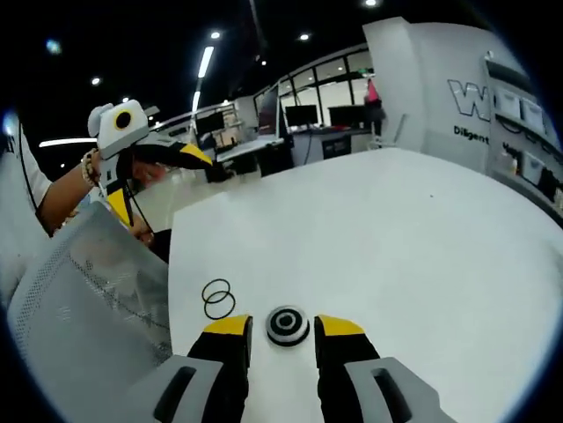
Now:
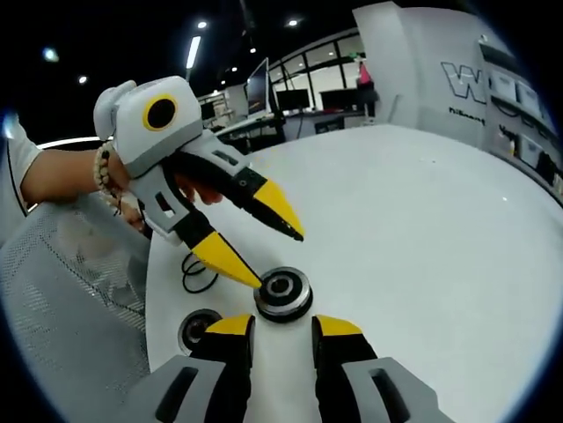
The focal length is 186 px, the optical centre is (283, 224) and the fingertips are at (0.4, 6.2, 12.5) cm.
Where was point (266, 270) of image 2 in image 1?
[274, 302]
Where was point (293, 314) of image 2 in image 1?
[295, 341]
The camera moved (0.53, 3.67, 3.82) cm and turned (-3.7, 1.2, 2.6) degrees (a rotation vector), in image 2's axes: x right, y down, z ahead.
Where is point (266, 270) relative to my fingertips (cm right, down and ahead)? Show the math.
In image 1: (274, 302)
Lens distortion: too large to triangulate
Depth ≈ 16.8 cm
Right of the camera = (x − centre x) × depth ÷ focal length = (266 − 283) × 16.8 ÷ 186 = -1.5 cm
Down from the camera = (y − centre y) × depth ÷ focal length = (270 − 224) × 16.8 ÷ 186 = 4.2 cm
From the fingertips = (right, down, depth) − fingertips = (-1.5, 4.2, 16.8) − (0.4, 6.2, 12.5) = (-1.9, -2.0, 4.3) cm
Between the fingers? no
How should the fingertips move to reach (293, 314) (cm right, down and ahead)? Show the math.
In image 1: (295, 341)
Lens distortion: too large to triangulate
Depth ≈ 11.4 cm
Right of the camera ≈ 0.6 cm
Down from the camera ≈ 6.0 cm
From the fingertips = (right, down, depth) − fingertips = (0.6, 6.0, 11.4) − (0.4, 6.2, 12.5) = (0.2, -0.2, -1.1) cm
Between the fingers? yes
